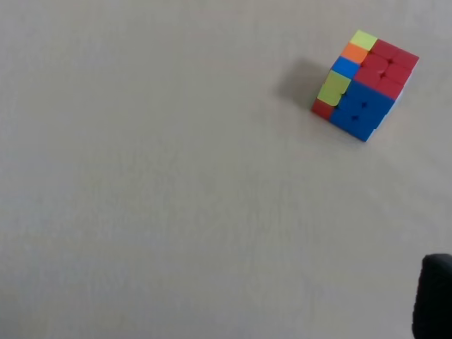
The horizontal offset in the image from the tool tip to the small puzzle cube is 13 centimetres right.
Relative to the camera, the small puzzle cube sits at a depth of 40 centimetres.
